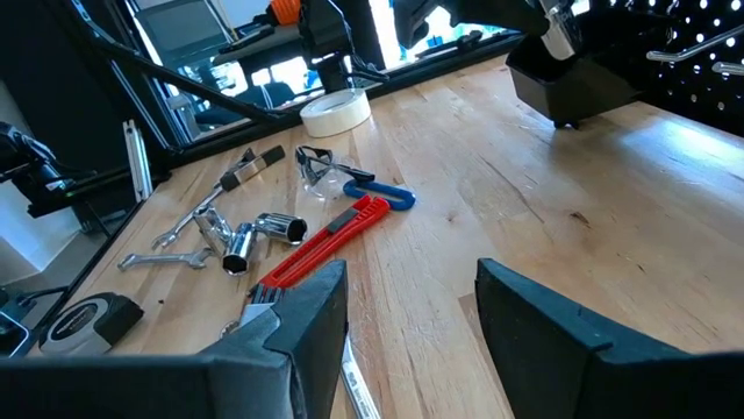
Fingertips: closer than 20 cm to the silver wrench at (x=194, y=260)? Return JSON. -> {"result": false}
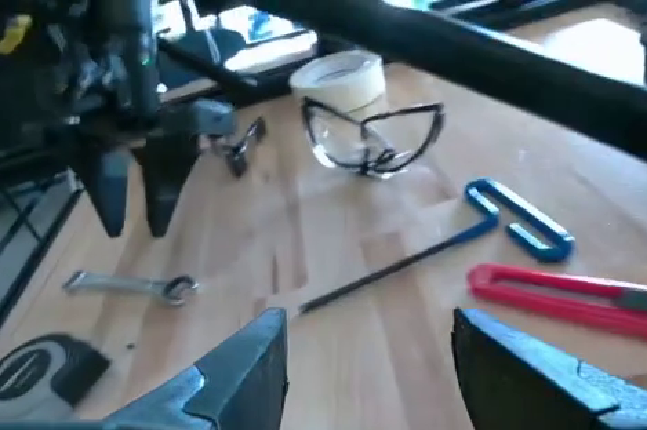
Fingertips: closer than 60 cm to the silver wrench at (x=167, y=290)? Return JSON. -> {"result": true}
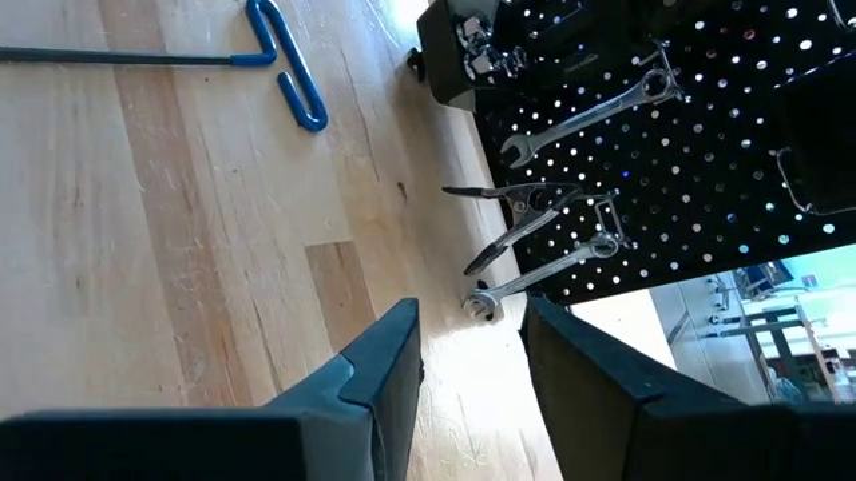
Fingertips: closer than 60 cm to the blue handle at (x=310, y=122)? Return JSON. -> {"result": true}
